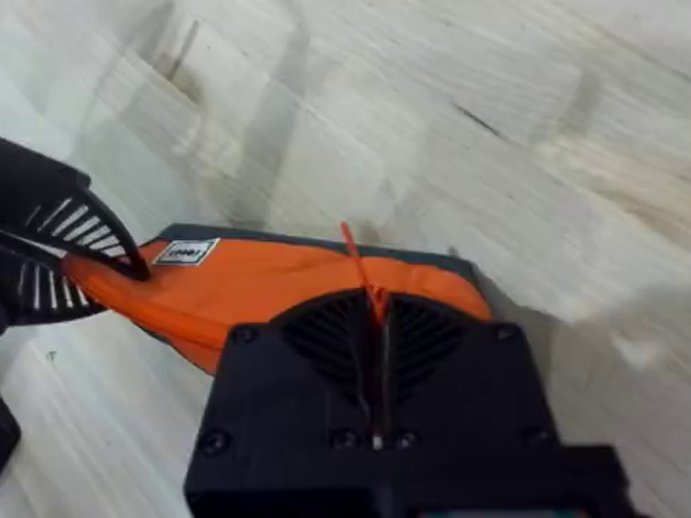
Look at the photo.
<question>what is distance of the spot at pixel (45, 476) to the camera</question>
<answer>Maybe 40.9cm.</answer>
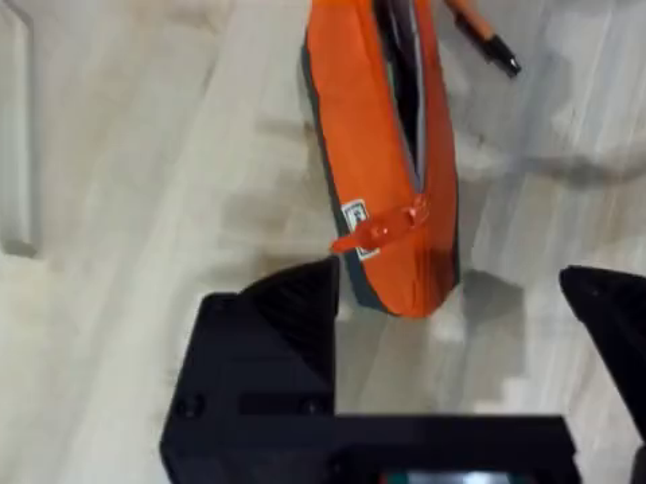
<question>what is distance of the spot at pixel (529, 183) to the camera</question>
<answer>Maybe 36.8cm.</answer>
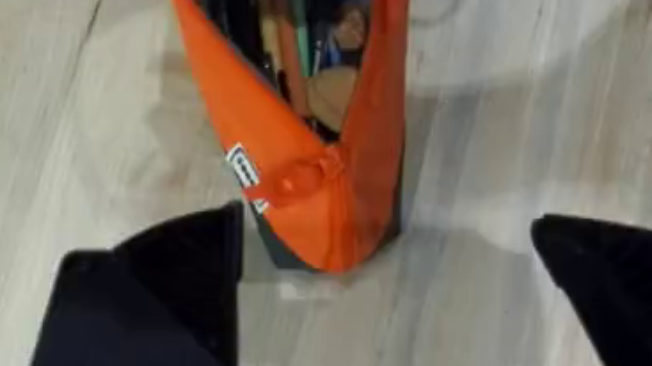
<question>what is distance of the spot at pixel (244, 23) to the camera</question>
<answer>Maybe 37.6cm.</answer>
